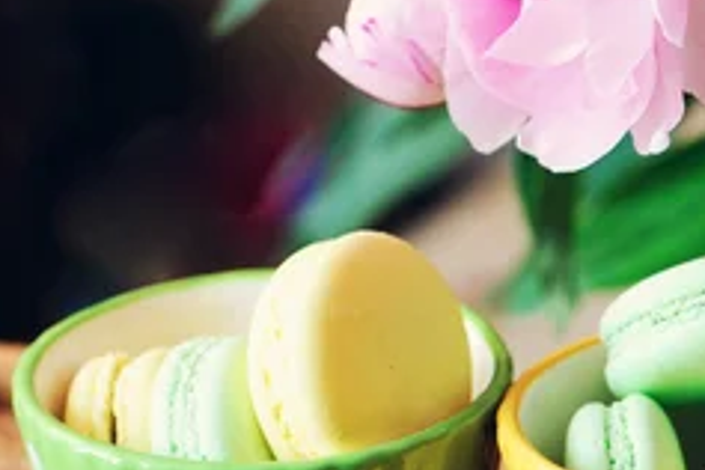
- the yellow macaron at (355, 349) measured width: 0.045m
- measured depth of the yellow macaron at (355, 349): 0.594m
